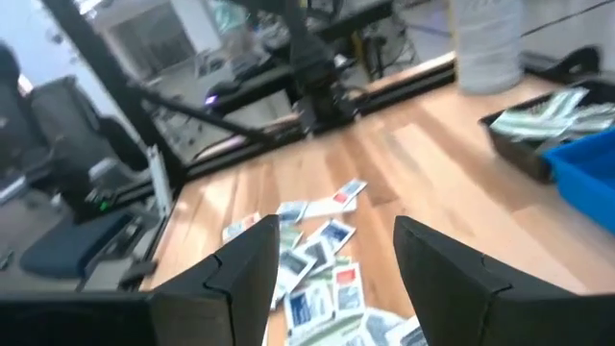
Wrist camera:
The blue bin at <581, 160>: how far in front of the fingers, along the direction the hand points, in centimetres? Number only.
20.5
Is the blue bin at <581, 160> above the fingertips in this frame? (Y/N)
Y
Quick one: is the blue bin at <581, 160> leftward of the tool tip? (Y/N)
N
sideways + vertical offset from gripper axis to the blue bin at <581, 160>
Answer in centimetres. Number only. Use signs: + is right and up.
(26.8, -4.2)
